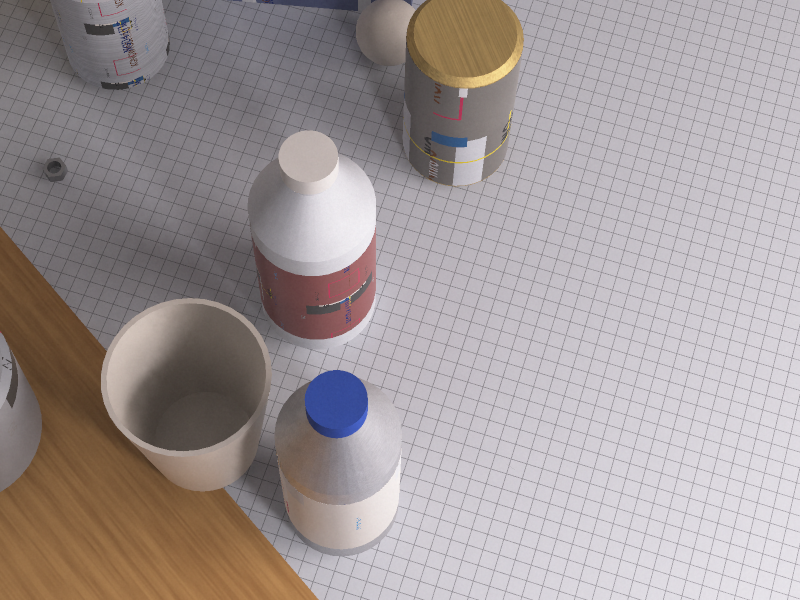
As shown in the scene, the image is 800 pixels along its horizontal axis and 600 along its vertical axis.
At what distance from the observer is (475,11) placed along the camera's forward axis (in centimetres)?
89.5

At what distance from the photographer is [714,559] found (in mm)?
892

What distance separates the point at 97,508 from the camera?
2.943 feet

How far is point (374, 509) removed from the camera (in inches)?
32.59

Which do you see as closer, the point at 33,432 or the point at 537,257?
the point at 33,432

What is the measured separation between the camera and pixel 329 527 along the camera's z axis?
0.84 m

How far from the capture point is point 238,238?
38.20 inches

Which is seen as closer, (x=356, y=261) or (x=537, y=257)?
(x=356, y=261)

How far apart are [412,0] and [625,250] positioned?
222mm

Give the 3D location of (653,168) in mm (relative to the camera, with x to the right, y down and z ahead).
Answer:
(159, -82, 995)

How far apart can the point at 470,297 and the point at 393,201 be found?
3.14 inches

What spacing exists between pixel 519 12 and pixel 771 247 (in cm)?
22.6

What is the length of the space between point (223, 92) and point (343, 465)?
330 millimetres

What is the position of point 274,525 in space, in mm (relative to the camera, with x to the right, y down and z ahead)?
(-71, 127, 896)

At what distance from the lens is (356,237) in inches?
32.90

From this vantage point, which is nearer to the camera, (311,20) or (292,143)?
(292,143)

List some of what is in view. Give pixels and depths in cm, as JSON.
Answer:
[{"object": "nut", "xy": [52, 164], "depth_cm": 98.6}, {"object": "bottle", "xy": [314, 242], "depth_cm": 82.6}]

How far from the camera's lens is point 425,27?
0.89m
